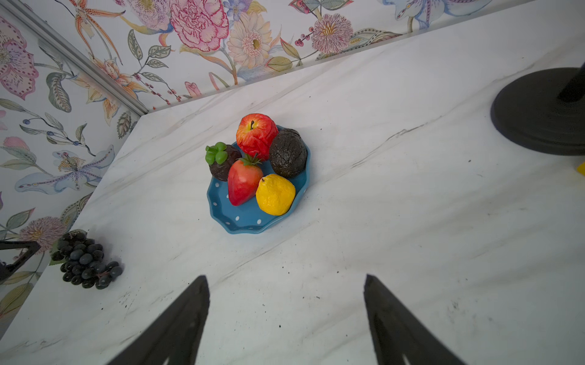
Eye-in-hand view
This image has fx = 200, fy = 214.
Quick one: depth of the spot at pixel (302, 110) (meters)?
0.420
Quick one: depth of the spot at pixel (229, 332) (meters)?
0.268
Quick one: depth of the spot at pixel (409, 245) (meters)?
0.236
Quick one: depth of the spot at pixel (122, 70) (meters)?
0.634
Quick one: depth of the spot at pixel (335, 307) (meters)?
0.235
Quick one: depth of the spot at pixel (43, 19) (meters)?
0.535
